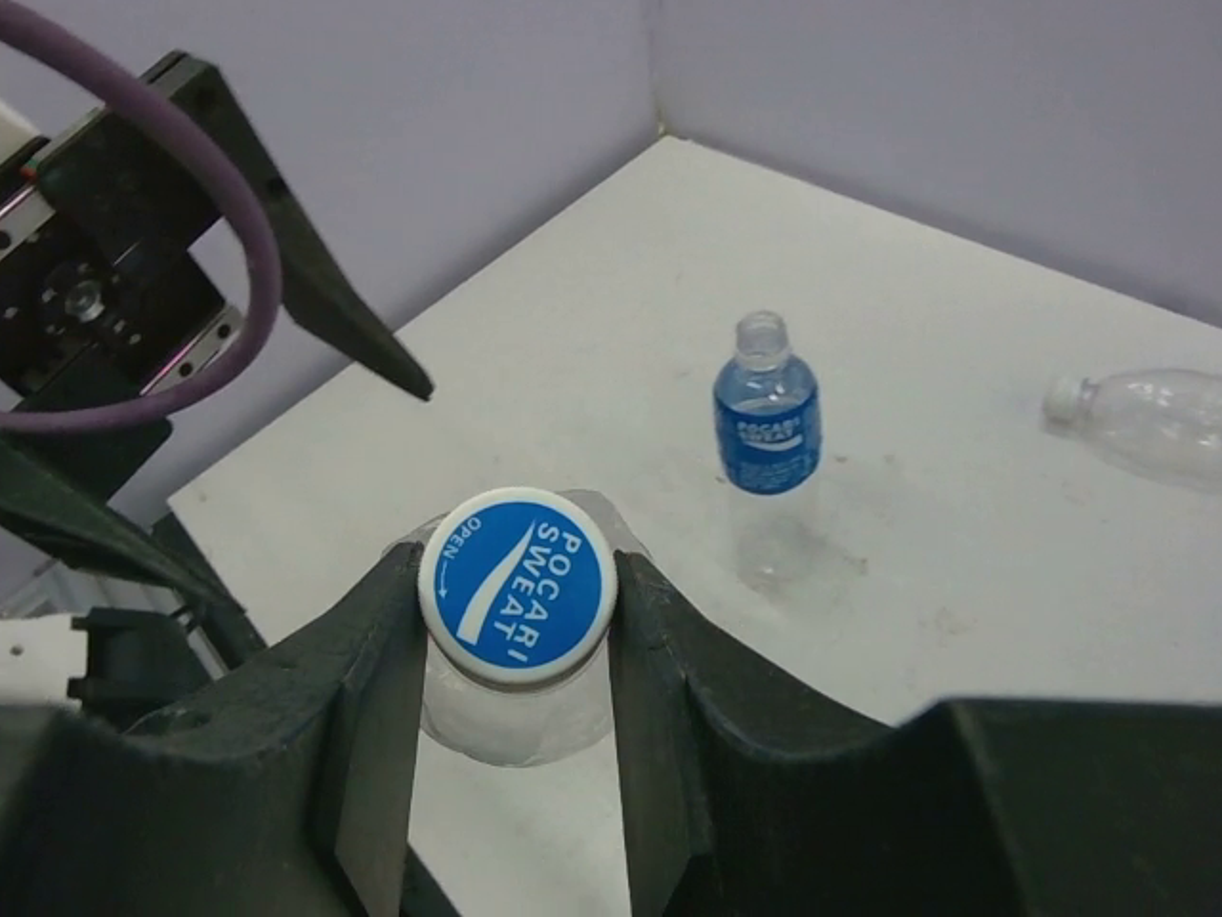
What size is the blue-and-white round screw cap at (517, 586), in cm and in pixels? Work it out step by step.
True span ~ 2.9 cm
Edges: (517, 488), (517, 686)
Span in pixels = 686 - 488 = 198 px
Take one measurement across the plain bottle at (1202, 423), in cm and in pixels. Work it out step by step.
True span ~ 7.6 cm
Edges: (1192, 486), (1211, 375)
Span in pixels = sqrt((1211 - 1192)**2 + (486 - 375)**2) = 113 px
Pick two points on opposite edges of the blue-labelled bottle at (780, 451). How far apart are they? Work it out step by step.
True span ~ 5.9 cm
Edges: (720, 451), (820, 451)
Span in pixels = 820 - 720 = 100 px
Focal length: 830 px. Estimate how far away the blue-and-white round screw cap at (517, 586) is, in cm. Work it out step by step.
Depth = focal length * true span / span in pixels = 830 * 2.9 / 198 = 12.2 cm
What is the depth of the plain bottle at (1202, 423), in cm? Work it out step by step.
Depth = focal length * true span / span in pixels = 830 * 7.6 / 113 = 55.8 cm
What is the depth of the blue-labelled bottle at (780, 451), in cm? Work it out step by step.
Depth = focal length * true span / span in pixels = 830 * 5.9 / 100 = 49.0 cm
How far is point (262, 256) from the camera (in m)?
0.241
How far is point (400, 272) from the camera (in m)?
0.856
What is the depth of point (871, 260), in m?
0.774
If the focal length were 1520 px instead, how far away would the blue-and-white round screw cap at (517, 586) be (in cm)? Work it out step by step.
Depth = focal length * true span / span in pixels = 1520 * 2.9 / 198 = 22.3 cm
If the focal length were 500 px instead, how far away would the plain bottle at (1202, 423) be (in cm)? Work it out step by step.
Depth = focal length * true span / span in pixels = 500 * 7.6 / 113 = 33.6 cm
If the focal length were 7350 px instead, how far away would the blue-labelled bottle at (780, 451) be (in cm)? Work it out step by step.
Depth = focal length * true span / span in pixels = 7350 * 5.9 / 100 = 433.6 cm
